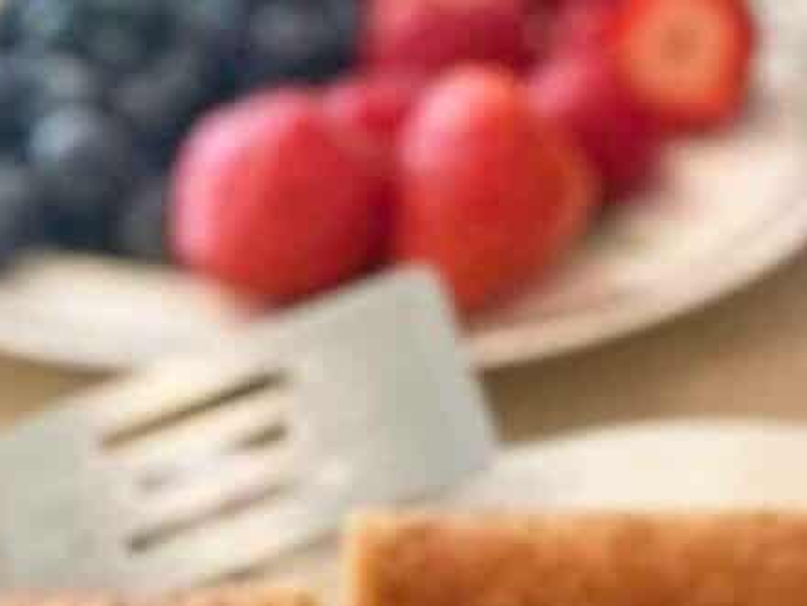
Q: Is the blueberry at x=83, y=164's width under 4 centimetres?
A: Yes
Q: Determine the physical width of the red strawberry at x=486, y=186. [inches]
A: Roughly 1.3 inches
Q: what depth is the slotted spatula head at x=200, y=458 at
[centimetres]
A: Roughly 51.8 centimetres
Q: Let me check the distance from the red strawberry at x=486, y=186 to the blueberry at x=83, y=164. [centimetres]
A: Roughly 7.2 centimetres
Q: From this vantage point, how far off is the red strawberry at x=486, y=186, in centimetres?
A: Roughly 55.4 centimetres
